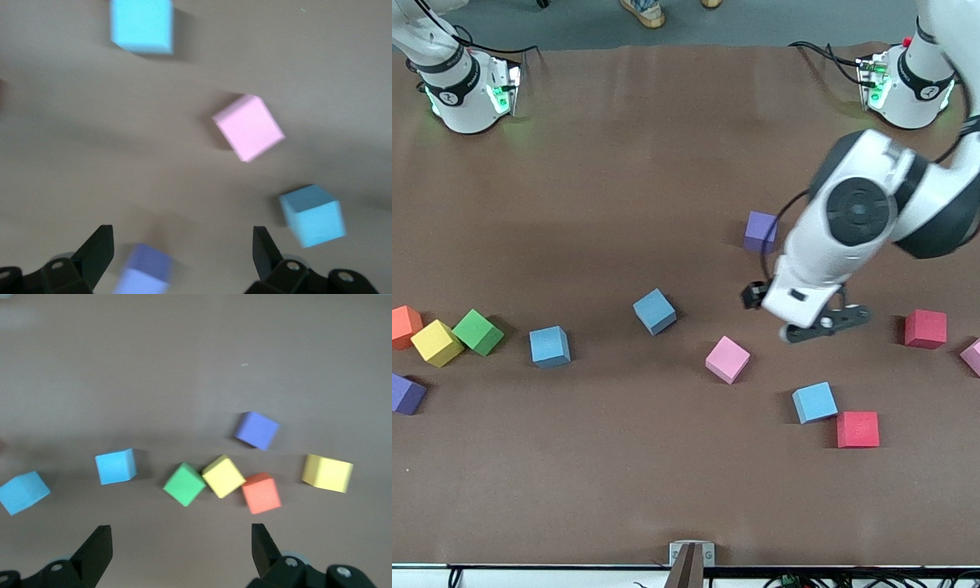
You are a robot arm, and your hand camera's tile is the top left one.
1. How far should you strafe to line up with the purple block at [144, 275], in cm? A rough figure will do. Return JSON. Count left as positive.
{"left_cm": 7}
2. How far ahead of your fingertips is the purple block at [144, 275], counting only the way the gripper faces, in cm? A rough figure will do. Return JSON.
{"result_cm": 17}
